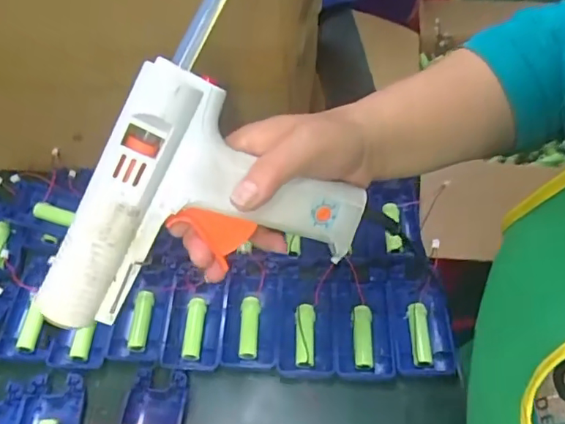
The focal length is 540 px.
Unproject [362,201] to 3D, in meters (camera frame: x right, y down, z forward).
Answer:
(0.052, -0.007, 0.350)

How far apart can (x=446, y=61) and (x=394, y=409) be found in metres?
0.257

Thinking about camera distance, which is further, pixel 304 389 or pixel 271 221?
pixel 304 389

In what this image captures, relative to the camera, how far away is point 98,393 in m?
0.421

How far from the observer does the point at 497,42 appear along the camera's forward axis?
38.2 cm

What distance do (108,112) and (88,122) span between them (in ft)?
0.076

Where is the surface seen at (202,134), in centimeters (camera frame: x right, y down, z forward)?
(-4.7, -4.6, 31.7)

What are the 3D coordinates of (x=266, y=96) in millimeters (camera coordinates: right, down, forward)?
(-13, -95, 441)

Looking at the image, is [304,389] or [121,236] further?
[304,389]

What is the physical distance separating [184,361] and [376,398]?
0.150m

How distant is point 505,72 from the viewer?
1.213 feet

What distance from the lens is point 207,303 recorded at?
0.456 meters

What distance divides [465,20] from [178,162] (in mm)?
733

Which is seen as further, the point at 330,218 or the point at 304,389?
the point at 304,389

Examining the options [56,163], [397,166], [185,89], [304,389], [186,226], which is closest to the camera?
[185,89]

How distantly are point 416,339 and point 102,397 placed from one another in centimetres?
24.8

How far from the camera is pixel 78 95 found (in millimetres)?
461

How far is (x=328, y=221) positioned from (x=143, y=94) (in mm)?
138

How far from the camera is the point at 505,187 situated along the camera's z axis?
61.5cm

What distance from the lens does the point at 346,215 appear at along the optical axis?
13.72 inches

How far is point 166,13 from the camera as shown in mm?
394

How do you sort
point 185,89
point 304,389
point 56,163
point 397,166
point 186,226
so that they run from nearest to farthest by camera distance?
point 185,89 < point 186,226 < point 397,166 < point 304,389 < point 56,163

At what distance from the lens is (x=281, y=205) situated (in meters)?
0.341
